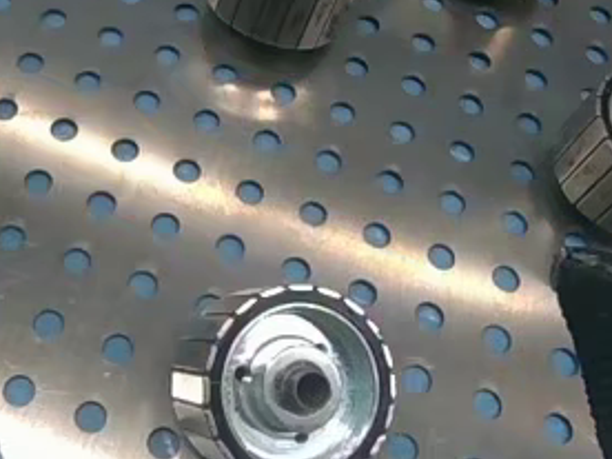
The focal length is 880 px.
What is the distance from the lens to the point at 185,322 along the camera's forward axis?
202mm

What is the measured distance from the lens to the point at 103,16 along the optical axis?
0.23m

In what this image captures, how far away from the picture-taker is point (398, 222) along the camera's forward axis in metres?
0.23

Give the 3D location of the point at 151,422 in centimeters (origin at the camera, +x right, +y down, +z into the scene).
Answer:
(-3.3, 4.2, 18.9)

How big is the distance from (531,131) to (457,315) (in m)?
0.07

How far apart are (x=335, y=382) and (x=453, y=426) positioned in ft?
0.14

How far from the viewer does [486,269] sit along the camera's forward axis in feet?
0.76

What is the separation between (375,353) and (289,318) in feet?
0.06

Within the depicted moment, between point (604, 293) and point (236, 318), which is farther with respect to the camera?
point (236, 318)

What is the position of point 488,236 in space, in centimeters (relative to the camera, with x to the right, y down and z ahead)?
(4.6, 0.1, 23.6)

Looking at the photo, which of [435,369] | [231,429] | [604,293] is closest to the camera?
[604,293]

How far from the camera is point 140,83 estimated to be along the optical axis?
227 millimetres

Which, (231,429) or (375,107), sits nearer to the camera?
(231,429)

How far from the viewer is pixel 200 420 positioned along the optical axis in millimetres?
171

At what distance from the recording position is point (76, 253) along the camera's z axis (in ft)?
0.66

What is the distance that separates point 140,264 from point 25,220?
29mm

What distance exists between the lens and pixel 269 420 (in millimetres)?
173

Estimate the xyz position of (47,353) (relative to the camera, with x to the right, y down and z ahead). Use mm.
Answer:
(-57, 28, 188)

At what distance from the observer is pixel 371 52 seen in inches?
10.01

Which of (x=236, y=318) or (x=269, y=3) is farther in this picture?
(x=269, y=3)

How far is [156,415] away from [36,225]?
53 mm

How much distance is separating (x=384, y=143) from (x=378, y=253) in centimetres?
3.4

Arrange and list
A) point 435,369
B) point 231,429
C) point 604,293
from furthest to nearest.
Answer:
1. point 435,369
2. point 231,429
3. point 604,293
